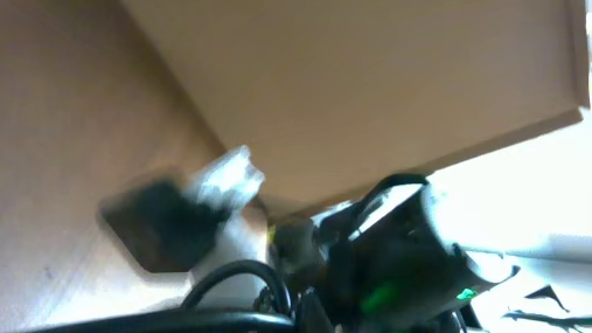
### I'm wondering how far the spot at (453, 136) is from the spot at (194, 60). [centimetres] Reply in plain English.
The straight-line distance between the spot at (194, 60) and the spot at (453, 136) is 61.0 cm.

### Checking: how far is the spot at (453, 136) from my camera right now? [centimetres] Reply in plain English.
In camera coordinates, the spot at (453, 136) has a depth of 89.2 cm.

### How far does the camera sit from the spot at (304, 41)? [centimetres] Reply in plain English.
The distance from the camera to the spot at (304, 41) comes out to 77.9 cm.

